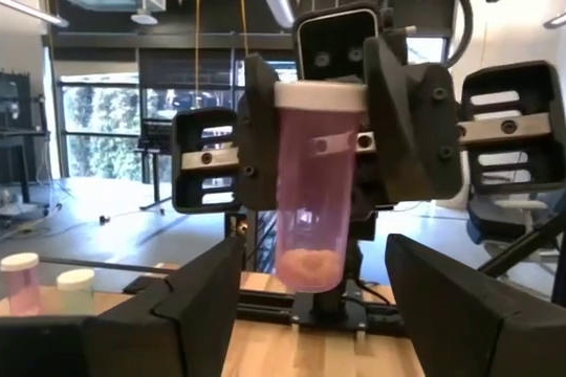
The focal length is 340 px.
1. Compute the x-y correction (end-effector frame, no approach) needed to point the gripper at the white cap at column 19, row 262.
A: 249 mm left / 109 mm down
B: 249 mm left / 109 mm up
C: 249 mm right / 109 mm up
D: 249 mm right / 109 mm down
A
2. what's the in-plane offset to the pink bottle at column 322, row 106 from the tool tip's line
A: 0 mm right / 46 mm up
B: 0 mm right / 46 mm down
A
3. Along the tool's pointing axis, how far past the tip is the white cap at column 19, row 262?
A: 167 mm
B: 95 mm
A
